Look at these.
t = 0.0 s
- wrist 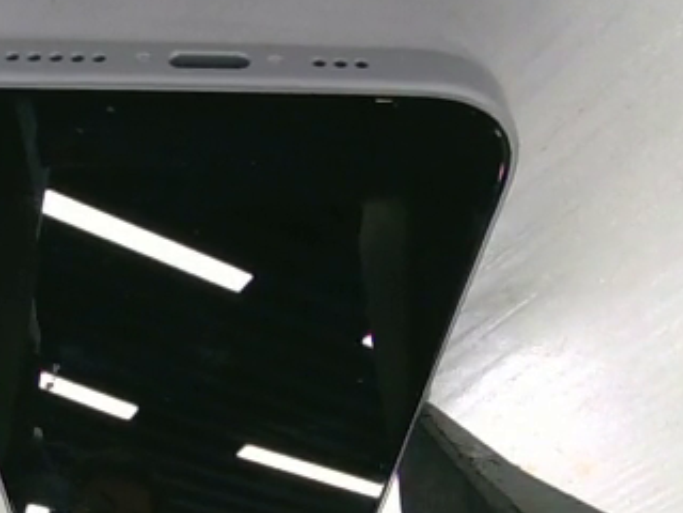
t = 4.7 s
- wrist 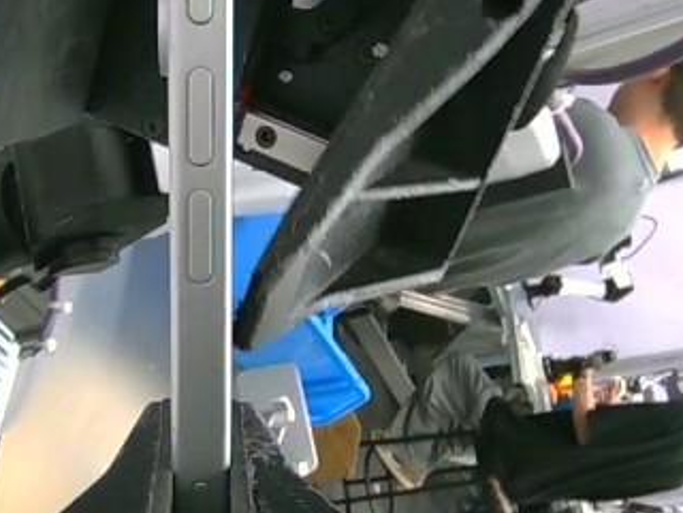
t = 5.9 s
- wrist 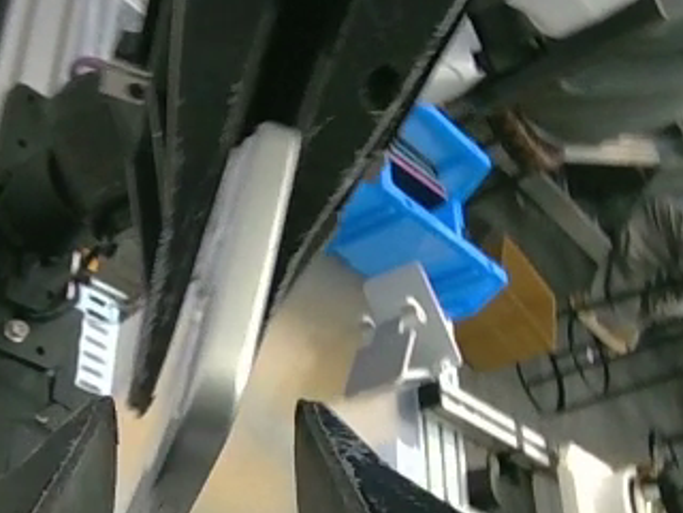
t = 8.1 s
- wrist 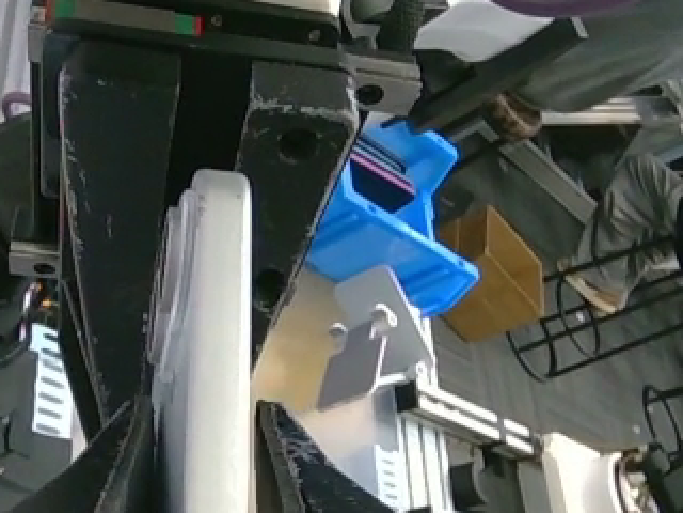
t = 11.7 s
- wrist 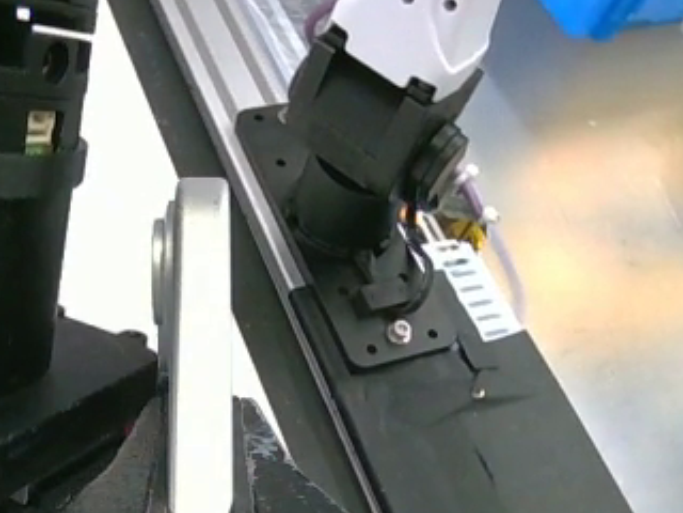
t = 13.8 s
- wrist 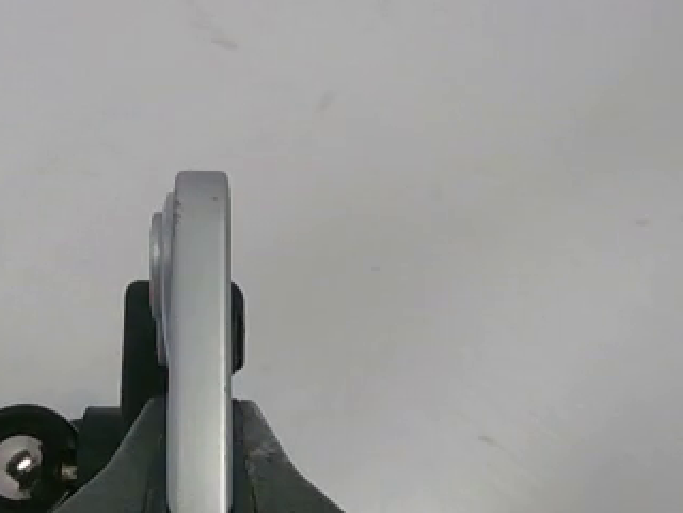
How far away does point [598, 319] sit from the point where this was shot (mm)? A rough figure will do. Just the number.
417
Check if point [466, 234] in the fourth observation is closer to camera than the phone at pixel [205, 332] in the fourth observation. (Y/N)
N
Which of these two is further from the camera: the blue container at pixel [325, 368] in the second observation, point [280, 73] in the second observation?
blue container at pixel [325, 368] in the second observation
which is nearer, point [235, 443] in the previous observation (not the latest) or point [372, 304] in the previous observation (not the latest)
point [235, 443] in the previous observation (not the latest)
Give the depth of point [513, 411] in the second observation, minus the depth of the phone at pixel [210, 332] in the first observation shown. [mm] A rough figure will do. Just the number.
3079
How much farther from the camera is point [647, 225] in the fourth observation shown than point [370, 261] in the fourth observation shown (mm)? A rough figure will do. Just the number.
2430
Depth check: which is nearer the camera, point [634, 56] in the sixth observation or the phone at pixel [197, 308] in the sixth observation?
phone at pixel [197, 308] in the sixth observation
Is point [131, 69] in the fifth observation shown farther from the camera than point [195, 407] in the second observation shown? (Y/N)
Y
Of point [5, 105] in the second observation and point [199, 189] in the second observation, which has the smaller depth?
point [199, 189] in the second observation
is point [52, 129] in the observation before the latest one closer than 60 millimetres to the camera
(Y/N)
N
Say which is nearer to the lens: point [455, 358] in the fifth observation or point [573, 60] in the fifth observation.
point [455, 358] in the fifth observation
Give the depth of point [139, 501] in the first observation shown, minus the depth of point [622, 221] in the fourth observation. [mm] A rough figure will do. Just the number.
-3131
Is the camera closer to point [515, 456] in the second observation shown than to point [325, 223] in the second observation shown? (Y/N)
N
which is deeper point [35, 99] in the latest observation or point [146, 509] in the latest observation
point [35, 99] in the latest observation
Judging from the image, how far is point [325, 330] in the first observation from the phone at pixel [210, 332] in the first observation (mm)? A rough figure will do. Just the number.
16
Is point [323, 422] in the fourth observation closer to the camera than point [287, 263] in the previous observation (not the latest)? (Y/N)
N
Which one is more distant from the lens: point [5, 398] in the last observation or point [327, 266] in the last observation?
point [327, 266] in the last observation
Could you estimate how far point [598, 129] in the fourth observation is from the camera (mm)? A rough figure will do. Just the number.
3454
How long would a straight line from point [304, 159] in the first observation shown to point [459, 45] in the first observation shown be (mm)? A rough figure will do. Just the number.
20
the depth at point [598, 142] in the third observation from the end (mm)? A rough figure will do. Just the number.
3509
